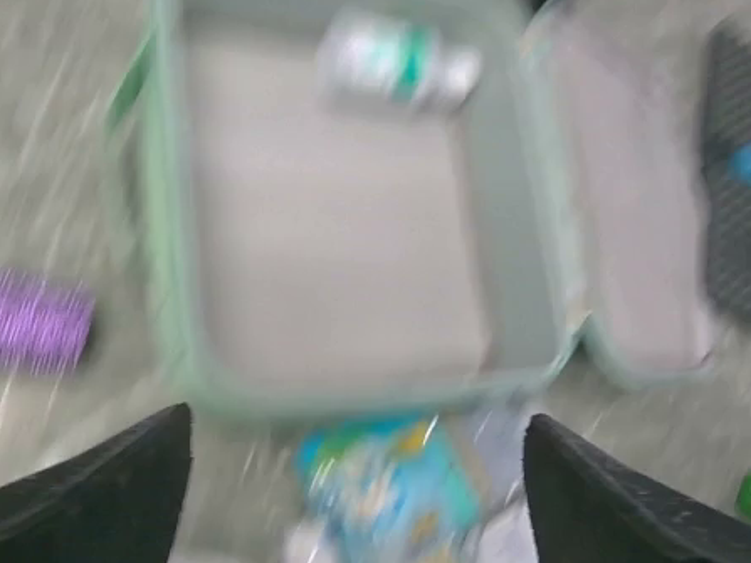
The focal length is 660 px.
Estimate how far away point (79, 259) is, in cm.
35.4
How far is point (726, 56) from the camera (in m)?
0.62
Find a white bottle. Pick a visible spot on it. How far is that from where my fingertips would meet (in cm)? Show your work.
Where the fingertips would meet: at (356, 423), depth ≈ 14.9 cm
White bottle: at (375, 56), depth ≈ 40.3 cm
Forward = object depth - fingertip depth = 40.3 - 14.9 = 25.4 cm
Right of the fingertips ≈ 0.2 cm
Down from the fingertips ≈ -19.6 cm
Distance = √(forward² + right² + down²) = √(25.4² + 0.2² + (-19.6)²) = 32.1 cm
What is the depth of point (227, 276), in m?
0.39
